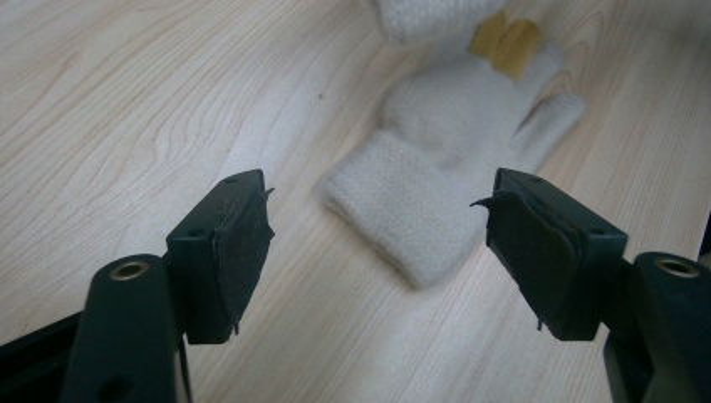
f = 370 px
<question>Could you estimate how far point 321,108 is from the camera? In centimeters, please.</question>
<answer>Around 21.2 cm.</answer>
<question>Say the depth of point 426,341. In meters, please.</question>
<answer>Around 0.174 m.</answer>
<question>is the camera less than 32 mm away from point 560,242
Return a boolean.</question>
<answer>False</answer>
